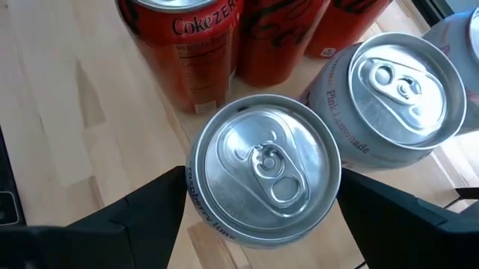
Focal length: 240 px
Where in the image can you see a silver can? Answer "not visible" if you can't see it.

column 263, row 169

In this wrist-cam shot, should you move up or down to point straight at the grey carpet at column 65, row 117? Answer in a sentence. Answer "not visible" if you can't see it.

not visible

